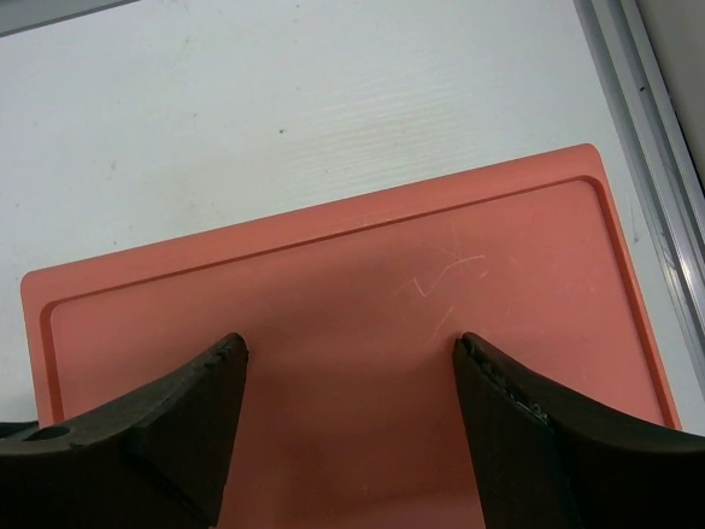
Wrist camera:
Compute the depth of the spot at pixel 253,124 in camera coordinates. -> Approximately 0.315 m.
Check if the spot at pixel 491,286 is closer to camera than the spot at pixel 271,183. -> Yes.
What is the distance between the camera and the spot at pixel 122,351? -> Approximately 0.156 m.
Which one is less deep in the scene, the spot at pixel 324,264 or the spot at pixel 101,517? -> The spot at pixel 101,517.
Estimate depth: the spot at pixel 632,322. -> Approximately 0.144 m.
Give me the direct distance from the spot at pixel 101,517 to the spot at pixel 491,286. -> Approximately 0.120 m.
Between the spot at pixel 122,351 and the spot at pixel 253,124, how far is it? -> Approximately 0.200 m.
